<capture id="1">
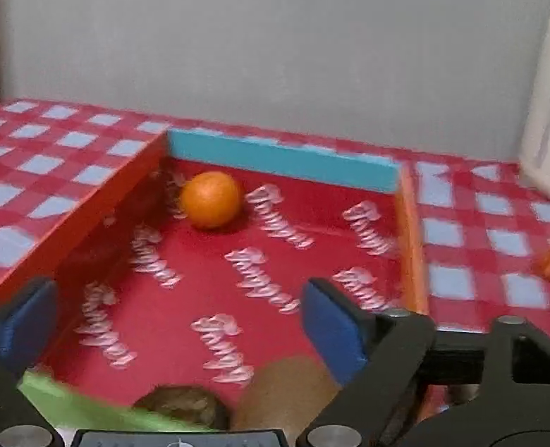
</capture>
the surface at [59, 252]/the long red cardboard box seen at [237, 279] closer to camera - the surface at [59, 252]
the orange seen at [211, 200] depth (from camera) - 33.0cm
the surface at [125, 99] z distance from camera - 59.8cm
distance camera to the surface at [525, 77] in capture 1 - 51.0cm
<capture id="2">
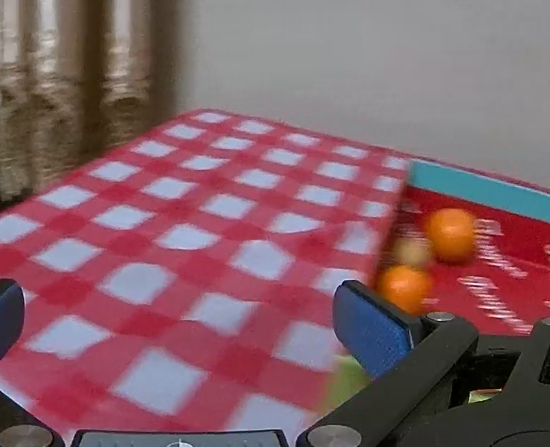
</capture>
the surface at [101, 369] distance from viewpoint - 23.9cm
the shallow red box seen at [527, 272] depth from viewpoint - 36.8cm
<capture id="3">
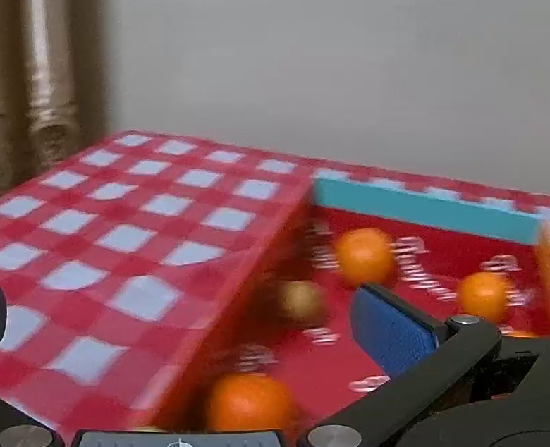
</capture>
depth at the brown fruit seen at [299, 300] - 29.0cm
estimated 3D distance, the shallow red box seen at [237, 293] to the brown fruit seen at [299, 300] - 6.0cm
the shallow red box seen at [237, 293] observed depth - 24.0cm
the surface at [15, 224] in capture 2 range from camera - 33.8cm
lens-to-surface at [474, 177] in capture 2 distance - 37.5cm
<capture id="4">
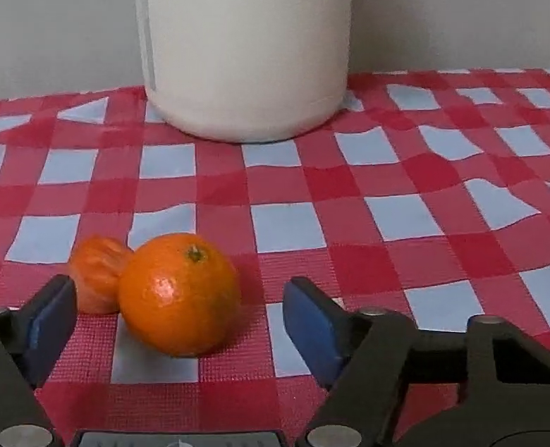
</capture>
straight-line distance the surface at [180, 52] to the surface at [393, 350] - 21.8cm
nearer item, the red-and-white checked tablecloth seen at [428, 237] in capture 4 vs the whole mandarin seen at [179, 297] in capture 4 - the whole mandarin
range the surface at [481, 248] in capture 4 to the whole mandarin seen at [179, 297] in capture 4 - 13.8cm
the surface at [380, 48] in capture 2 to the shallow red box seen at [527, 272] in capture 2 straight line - 32.5cm
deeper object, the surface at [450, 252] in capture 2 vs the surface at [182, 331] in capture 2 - the surface at [450, 252] in capture 2
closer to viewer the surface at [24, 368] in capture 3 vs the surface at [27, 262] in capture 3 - the surface at [24, 368] in capture 3
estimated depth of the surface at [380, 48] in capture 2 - 58.0cm
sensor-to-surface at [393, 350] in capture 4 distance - 9.2cm
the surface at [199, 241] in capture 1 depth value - 33.8cm
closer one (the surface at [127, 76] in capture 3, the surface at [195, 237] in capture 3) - the surface at [195, 237] in capture 3
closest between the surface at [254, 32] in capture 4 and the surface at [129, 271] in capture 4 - the surface at [129, 271] in capture 4
